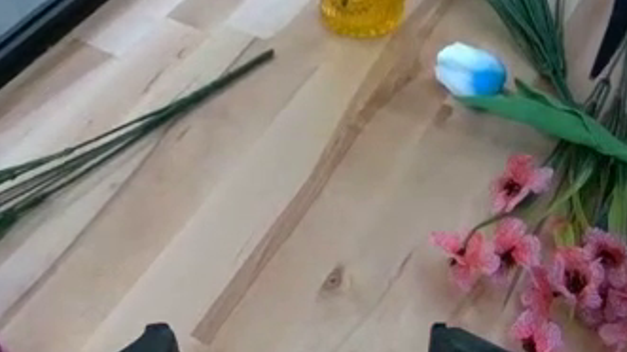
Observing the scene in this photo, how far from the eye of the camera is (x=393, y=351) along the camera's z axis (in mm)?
307

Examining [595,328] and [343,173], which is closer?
[595,328]

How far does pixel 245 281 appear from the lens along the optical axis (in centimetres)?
33.0

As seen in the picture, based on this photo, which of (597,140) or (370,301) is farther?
(597,140)

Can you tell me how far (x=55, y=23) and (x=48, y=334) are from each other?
0.254 meters

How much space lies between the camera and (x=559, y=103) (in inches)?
16.45

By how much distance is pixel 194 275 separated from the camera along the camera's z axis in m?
0.331

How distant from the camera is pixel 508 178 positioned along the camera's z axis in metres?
0.363

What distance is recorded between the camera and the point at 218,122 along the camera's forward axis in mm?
407

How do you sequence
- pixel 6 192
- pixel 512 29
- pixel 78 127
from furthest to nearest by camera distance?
pixel 512 29, pixel 78 127, pixel 6 192

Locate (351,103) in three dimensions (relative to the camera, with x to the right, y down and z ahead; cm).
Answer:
(2.4, -4.7, 42.1)

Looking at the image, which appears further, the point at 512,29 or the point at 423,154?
the point at 512,29

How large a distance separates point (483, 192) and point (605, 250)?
8.1 centimetres

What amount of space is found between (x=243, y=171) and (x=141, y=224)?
0.071 meters

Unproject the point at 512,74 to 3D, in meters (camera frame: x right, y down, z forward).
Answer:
(0.133, -0.067, 0.441)

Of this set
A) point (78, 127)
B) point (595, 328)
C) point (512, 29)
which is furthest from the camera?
point (512, 29)

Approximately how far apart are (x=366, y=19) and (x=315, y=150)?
0.118m

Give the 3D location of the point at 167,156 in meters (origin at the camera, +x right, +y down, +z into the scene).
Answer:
(-0.093, -0.012, 0.386)

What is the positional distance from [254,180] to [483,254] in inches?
5.48

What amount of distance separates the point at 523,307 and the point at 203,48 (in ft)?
0.922

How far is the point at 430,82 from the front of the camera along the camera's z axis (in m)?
0.435

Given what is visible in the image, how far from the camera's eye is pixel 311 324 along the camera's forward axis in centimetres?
31.5

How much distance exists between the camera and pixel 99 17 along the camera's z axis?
476 mm
